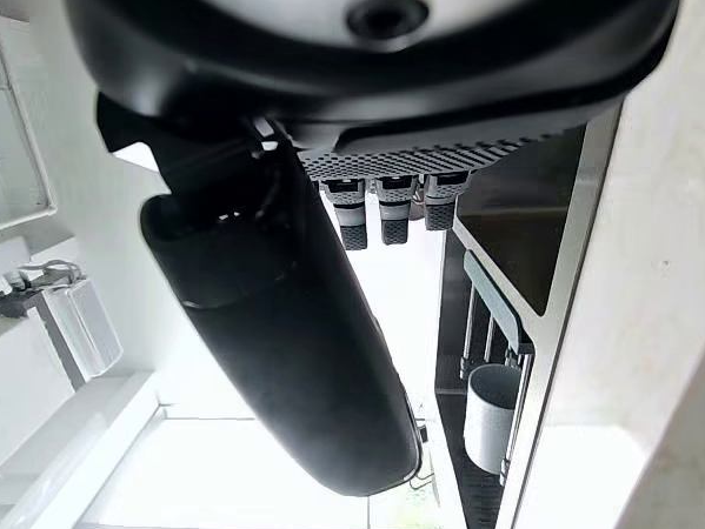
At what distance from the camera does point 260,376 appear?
I'd estimate 6 cm.
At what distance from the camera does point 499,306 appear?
I'd estimate 35 cm.
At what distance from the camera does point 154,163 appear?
I'd estimate 5 cm.
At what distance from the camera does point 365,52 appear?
I'd estimate 5 cm.
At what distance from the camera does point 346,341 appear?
I'd estimate 6 cm.
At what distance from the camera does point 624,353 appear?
I'd estimate 19 cm.
